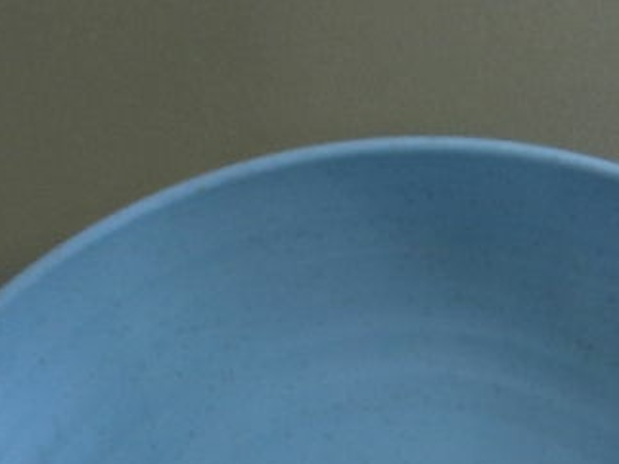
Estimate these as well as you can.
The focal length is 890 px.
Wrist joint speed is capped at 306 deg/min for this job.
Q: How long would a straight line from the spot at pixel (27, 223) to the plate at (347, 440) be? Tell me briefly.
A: Looks like 8.1 centimetres.
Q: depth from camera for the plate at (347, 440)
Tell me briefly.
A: About 16.9 centimetres from the camera.
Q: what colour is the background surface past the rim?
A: dull olive grey-brown
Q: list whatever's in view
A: Just a blue bowl or plate and a plain brownish surface.
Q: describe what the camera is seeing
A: A close-up, slightly blurry view of part of a round blue speckled dish, likely a bowl or plate, against a plain olive-brown surface.
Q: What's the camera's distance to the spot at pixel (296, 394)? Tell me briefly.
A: Its depth is about 17.0 centimetres.
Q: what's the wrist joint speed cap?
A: 306 deg/min
